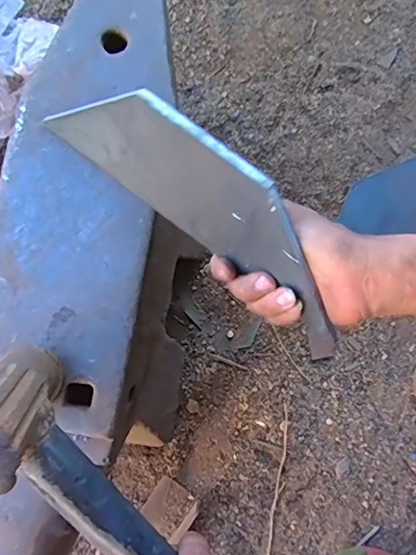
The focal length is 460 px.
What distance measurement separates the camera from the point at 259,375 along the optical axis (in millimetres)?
526

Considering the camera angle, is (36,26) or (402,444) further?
(36,26)

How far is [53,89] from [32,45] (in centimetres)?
24.1

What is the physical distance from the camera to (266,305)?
1.084 feet

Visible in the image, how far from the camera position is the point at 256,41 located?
1.941 ft

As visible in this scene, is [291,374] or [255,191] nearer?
[255,191]

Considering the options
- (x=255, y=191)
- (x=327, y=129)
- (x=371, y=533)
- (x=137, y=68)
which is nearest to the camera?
(x=255, y=191)

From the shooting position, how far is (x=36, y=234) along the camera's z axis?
372 mm

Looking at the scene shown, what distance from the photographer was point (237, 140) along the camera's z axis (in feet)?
1.85

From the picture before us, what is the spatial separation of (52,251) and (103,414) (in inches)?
5.30

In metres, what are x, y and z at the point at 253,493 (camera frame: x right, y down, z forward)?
(0.051, 0.244, 0.506)

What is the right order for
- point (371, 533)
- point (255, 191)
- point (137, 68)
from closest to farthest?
point (255, 191), point (137, 68), point (371, 533)

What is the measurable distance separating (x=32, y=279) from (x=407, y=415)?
1.402 feet

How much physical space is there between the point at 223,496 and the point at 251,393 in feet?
0.39

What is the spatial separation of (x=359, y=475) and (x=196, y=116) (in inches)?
18.38

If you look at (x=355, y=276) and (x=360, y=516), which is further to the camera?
(x=360, y=516)

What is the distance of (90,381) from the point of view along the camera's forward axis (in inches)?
13.81

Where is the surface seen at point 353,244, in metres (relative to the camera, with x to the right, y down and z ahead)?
(0.095, -0.021, 0.292)

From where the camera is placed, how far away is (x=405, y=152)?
21.98 inches

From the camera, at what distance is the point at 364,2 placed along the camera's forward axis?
0.60 metres

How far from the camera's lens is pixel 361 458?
509mm

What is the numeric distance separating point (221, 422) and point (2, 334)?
0.27 m

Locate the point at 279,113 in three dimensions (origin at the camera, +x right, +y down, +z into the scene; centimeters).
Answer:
(9.0, -20.6, 57.5)
